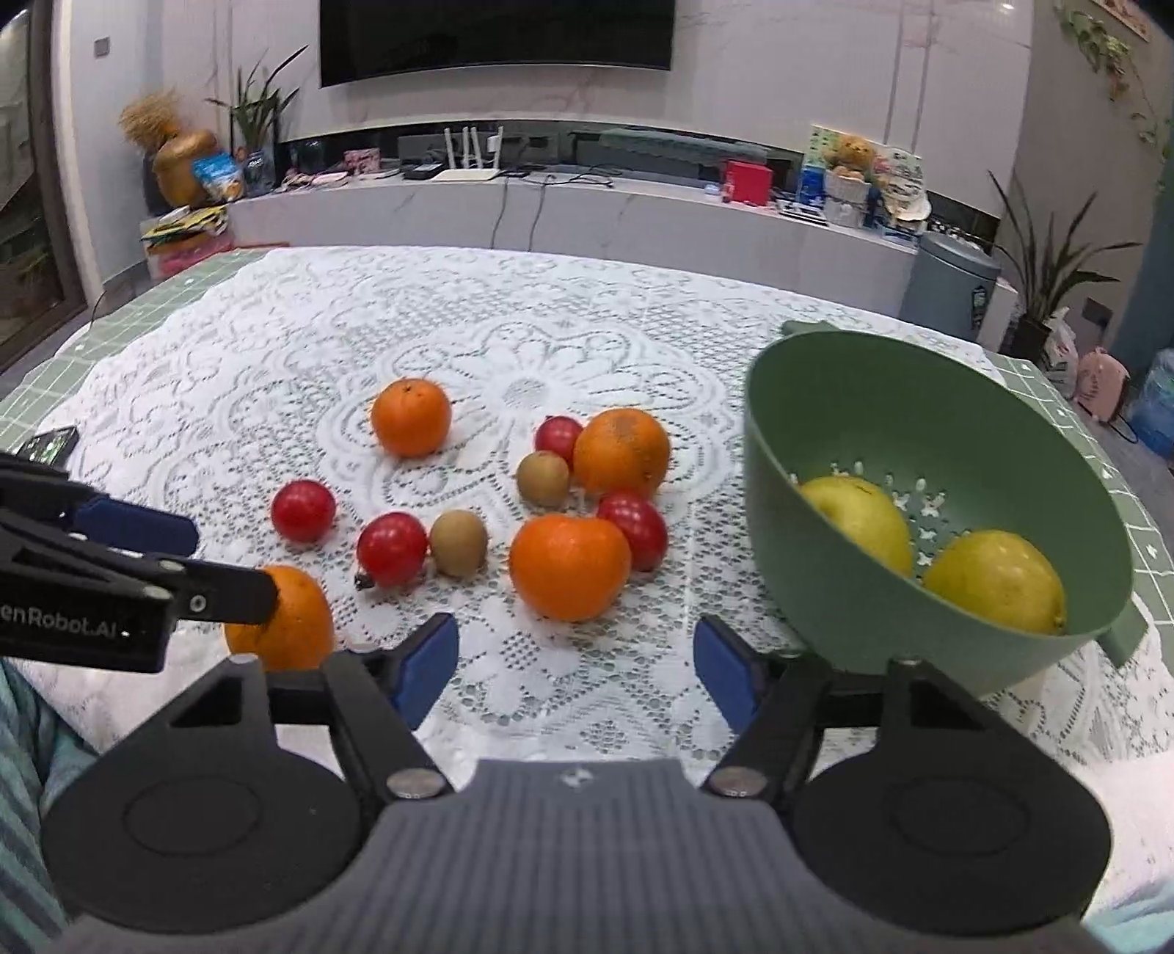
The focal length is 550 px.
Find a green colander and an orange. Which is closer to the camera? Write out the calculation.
Green colander: pixel (960, 452), depth ≈ 26.0 cm
Orange: pixel (569, 564), depth ≈ 19.5 cm
Depths: 19.5 < 26.0
Closer to the camera: orange
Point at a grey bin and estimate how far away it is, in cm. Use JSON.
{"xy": [952, 282], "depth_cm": 110.6}
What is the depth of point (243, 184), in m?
1.608
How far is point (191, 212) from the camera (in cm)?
155.1
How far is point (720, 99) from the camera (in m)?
1.339
